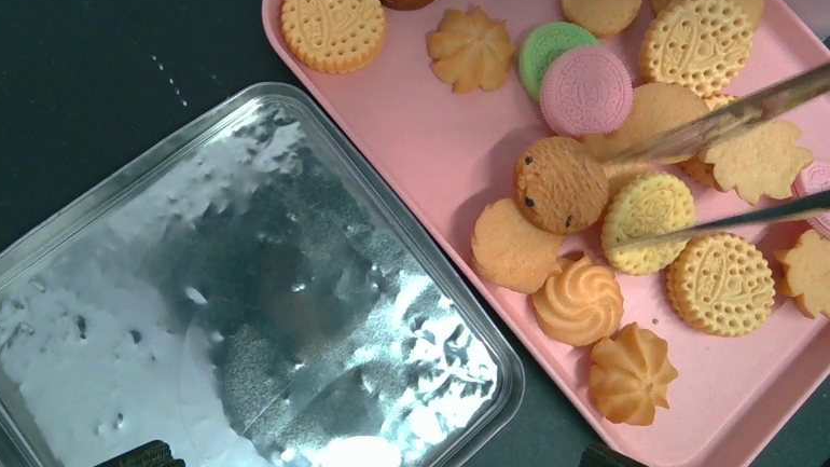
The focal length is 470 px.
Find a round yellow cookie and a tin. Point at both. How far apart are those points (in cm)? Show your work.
Round yellow cookie: at (649, 219), depth ≈ 20.5 cm
Tin: at (218, 305), depth ≈ 20.2 cm
Difference across the image ≈ 19.2 cm
Depth difference = 20.5 − 20.2 = 0.3 cm
Distance = √(difference across the image² + depth difference²) = √(19.2² + 0.3²) = 19.2 cm
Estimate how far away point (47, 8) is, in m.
0.22
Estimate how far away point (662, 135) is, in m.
0.21
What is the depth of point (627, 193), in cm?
20.3
